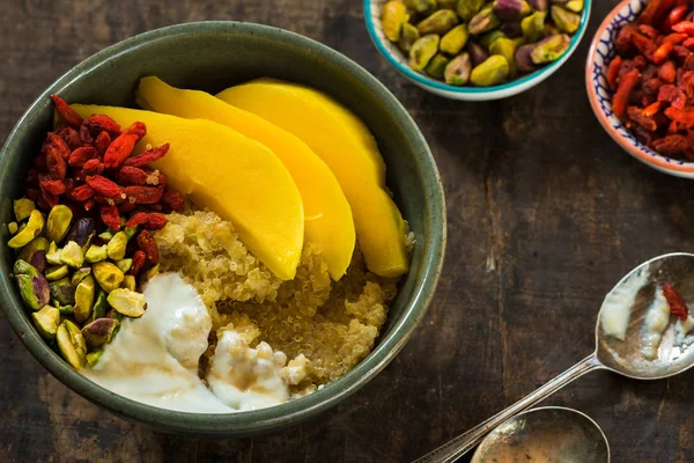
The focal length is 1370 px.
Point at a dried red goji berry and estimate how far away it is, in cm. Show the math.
Position in the image: (147, 156)
Endpoints: (124, 164), (168, 148)
Apparent size = √((168 − 124)² + (164 − 148)²) = 47 px
True size ≈ 1.7 cm
Distance = focal length × true size / apparent size = 1370 × 1.7 / 47 = 49.6 cm
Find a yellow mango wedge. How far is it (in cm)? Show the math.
Position in the image: (227, 181)
Endpoints: (74, 104), (301, 241)
Apparent size = √((301 − 74)² + (241 − 104)²) = 265 px
True size ≈ 9.5 cm
Distance = focal length × true size / apparent size = 1370 × 9.5 / 265 = 49.1 cm
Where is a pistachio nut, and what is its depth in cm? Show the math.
Position in the image: (72, 344)
Endpoints: (64, 321), (80, 368)
Apparent size = √((80 − 64)² + (368 − 321)²) = 50 px
True size ≈ 1.7 cm
Distance = focal length × true size / apparent size = 1370 × 1.7 / 50 = 46.6 cm
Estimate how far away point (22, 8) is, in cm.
59.5
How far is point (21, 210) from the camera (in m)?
0.493
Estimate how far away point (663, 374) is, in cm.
55.3
